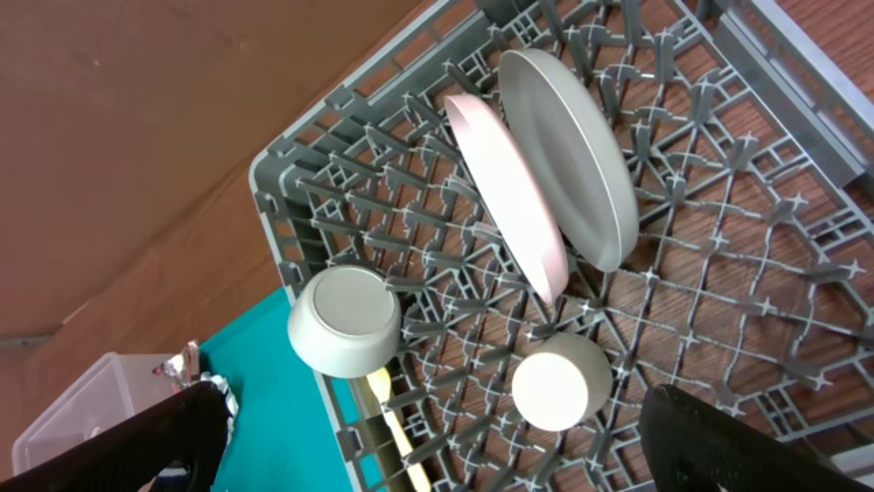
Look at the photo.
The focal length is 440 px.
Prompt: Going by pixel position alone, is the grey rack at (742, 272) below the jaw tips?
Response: no

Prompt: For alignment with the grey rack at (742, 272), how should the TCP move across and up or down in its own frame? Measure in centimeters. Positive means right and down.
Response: [25.7, 10.3]

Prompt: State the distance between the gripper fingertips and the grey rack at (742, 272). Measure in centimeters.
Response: 37.6

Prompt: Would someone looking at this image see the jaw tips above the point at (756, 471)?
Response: yes

